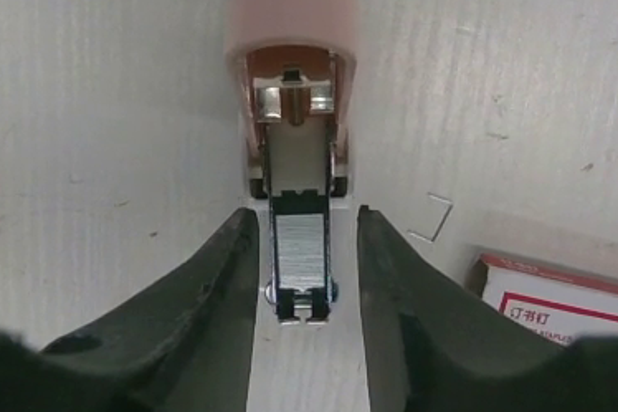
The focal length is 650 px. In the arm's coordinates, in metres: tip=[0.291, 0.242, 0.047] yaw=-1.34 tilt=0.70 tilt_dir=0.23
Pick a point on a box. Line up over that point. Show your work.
Box: at (567, 305)
Spot straight below the gripper: (308, 216)
Gap right in the image ≈ 0.068 m
Gap up in the image ≈ -0.027 m
Image right, in the arm's axes = (cos(yaw), sin(yaw)) = (cos(-1.34), sin(-1.34)) = (0.229, -0.973)
Image up, in the arm's axes = (-sin(yaw), cos(yaw)) = (0.973, 0.229)
Move = gap right × image right + gap up × image up = 0.068 × (0.229, -0.973) + (-0.027) × (0.973, 0.229) = (-0.011, -0.072) m
New position = tip + move = (0.291, 0.242) + (-0.011, -0.072) = (0.280, 0.170) m
Length of the move = √((-0.011)² + (-0.072)²) = 0.073 m
Already lined up (within 0.02 m)? 0.073 ≥ 0.02, so no
